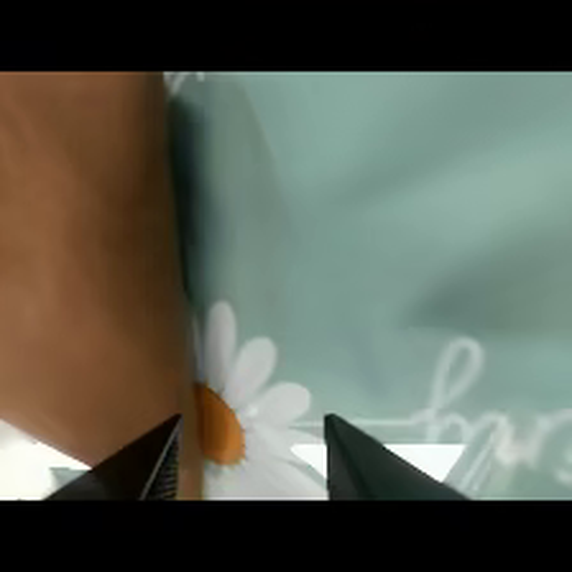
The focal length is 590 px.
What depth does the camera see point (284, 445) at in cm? 23.1 cm
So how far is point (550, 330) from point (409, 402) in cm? 5.0 cm
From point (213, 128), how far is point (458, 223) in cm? 8.2 cm
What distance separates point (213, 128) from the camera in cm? 18.6 cm
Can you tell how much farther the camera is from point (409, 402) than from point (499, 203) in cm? 4.2 cm
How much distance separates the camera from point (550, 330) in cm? 14.6 cm
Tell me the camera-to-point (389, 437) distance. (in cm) 19.5 cm
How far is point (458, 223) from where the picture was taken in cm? 15.0 cm
